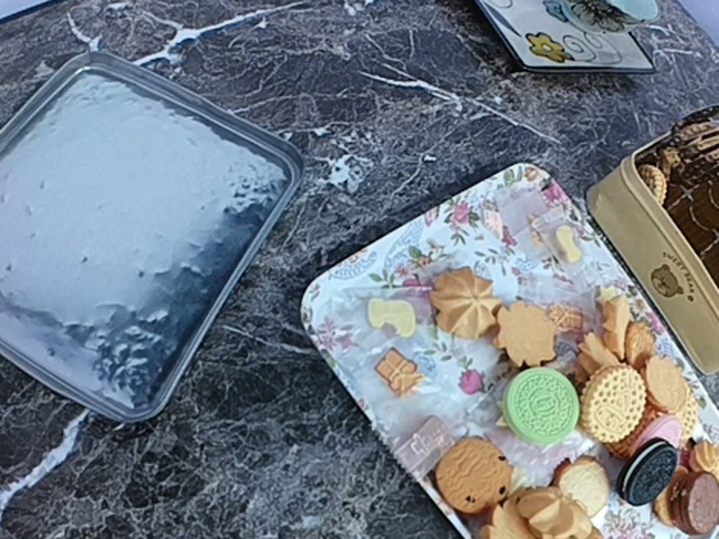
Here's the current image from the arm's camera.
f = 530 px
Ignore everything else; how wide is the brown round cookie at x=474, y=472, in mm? 38mm
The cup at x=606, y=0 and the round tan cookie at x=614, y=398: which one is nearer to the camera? the round tan cookie
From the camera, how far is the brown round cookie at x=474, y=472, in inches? 10.6in
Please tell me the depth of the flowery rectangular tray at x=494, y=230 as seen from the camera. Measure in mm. 339mm
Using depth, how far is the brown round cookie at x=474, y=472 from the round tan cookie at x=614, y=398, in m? 0.093m
